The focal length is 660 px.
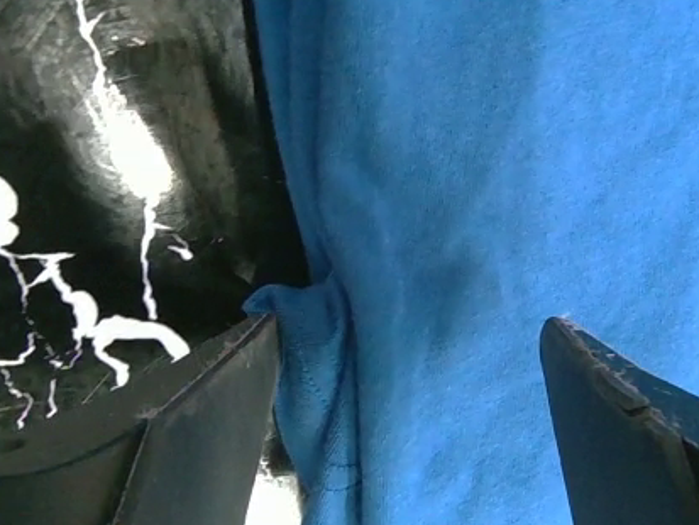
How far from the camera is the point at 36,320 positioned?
0.431 ft

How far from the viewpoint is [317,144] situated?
13.1 cm

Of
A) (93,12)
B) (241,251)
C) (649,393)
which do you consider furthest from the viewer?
(241,251)

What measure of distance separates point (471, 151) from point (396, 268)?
2.9 cm

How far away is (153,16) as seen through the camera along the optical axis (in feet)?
0.401

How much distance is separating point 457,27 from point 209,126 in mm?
53

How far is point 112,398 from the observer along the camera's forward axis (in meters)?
0.097

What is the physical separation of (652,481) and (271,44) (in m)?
0.101

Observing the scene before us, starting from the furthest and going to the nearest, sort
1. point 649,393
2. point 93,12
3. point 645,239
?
point 645,239 > point 93,12 > point 649,393

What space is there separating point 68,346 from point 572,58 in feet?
0.398

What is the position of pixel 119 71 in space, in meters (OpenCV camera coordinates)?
(-0.041, -0.035, 0.123)

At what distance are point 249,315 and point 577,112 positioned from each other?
87 millimetres

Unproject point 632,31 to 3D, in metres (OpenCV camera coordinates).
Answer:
(0.066, -0.054, 0.147)

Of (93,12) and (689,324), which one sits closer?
(93,12)

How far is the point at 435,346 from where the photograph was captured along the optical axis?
0.152 metres

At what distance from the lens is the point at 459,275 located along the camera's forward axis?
14.8cm

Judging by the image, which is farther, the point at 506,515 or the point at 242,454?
the point at 506,515

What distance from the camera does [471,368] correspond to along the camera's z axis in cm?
15.8

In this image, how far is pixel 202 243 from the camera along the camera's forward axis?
14.1 cm

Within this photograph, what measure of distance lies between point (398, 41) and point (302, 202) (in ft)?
0.125

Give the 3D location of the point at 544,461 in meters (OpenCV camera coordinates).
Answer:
(0.052, 0.053, 0.173)

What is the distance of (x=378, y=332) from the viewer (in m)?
0.143
